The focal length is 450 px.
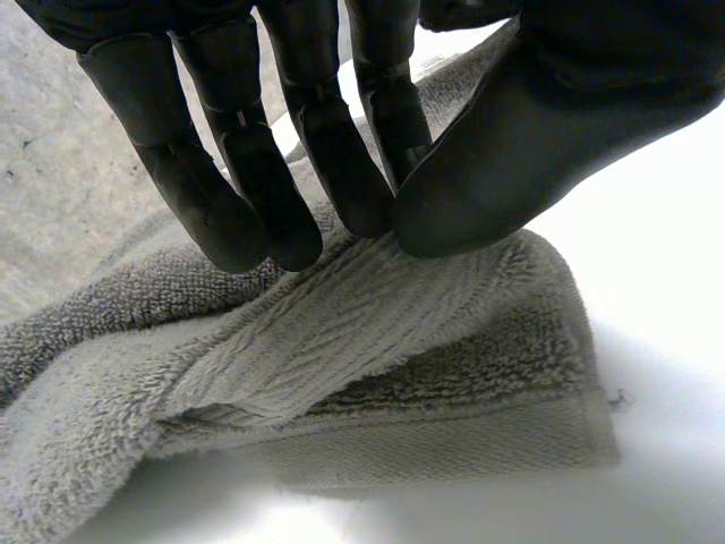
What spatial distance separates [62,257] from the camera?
1.747 feet

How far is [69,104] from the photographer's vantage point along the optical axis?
53.8 cm

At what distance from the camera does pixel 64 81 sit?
1.751 feet

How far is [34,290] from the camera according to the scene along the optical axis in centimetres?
51.3

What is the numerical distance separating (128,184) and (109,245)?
3.36 inches

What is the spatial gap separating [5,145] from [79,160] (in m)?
0.072

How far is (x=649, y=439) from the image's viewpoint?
0.482ft

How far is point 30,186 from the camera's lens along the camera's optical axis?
51.0 cm

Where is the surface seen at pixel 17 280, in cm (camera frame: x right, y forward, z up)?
(-39.4, 50.1, -0.5)

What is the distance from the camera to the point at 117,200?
1.886 ft

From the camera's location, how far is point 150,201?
0.603 metres

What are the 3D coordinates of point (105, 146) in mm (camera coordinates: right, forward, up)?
(-331, 566, 166)

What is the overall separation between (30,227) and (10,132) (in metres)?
0.108

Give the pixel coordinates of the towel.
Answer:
(373, 362)
